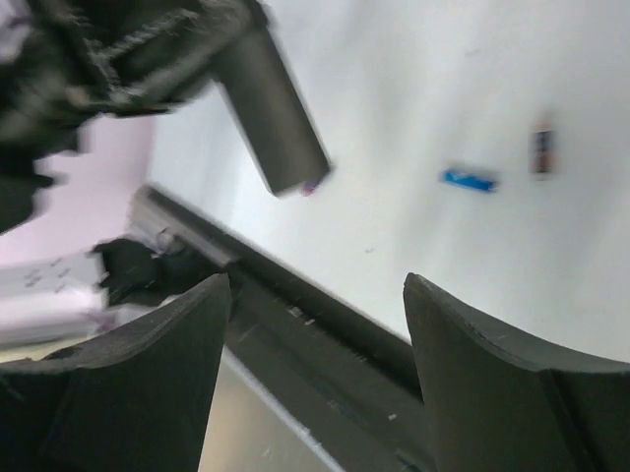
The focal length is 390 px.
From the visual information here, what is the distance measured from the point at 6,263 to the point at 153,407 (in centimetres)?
78.9

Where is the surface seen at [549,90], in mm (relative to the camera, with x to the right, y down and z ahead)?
(161, -103, 266)

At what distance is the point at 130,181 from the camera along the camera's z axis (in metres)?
0.763

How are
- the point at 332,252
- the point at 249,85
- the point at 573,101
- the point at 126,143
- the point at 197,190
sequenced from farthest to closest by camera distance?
the point at 126,143 → the point at 197,190 → the point at 332,252 → the point at 573,101 → the point at 249,85

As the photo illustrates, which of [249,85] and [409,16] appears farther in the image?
[409,16]

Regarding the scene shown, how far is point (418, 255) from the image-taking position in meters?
0.338

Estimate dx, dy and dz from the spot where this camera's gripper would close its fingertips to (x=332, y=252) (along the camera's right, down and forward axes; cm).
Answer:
(1.5, -0.2, 26.0)

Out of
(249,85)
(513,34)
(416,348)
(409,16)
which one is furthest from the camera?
(409,16)

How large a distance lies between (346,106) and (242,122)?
8.29 inches

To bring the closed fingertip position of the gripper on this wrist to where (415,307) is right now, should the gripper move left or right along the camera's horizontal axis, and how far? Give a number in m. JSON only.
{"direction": "right", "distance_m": 0.035}

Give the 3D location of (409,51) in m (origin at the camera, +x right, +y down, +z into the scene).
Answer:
(0.081, -0.168, 0.343)

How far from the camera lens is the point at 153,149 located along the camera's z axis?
73.2cm

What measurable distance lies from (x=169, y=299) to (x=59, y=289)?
0.427 ft

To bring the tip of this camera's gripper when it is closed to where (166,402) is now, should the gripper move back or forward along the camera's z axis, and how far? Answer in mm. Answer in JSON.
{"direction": "back", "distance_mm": 60}

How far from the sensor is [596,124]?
24.7 cm

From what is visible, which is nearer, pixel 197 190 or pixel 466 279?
pixel 466 279

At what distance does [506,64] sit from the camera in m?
0.286

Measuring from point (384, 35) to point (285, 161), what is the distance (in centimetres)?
23.2

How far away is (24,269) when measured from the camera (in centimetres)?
42.8

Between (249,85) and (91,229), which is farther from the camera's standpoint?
(91,229)

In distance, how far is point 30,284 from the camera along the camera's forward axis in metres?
0.415

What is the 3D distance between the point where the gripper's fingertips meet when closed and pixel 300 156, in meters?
0.082

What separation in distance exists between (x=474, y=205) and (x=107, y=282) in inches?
16.13

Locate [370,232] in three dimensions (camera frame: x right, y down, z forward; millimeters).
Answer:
(50, -6, 374)

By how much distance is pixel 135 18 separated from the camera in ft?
0.650

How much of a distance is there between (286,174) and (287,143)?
0.017 metres

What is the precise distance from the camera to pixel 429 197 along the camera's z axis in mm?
331
